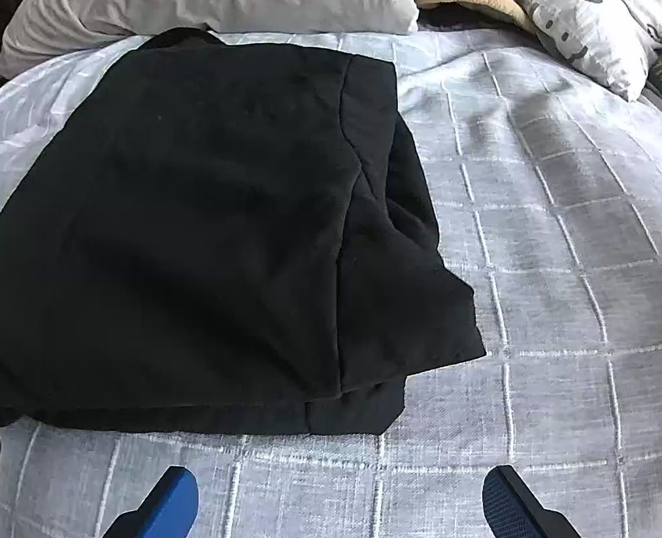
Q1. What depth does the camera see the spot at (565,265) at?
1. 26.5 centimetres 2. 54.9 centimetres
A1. 1

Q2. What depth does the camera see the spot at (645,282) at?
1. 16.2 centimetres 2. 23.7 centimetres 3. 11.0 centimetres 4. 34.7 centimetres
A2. 2

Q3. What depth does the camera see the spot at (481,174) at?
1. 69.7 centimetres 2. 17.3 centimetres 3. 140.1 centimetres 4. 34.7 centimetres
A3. 4

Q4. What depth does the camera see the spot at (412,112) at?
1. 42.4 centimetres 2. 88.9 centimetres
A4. 1

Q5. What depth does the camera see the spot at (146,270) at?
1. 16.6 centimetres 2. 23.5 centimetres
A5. 1

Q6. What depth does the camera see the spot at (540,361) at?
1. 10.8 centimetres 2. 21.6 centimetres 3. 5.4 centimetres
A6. 2

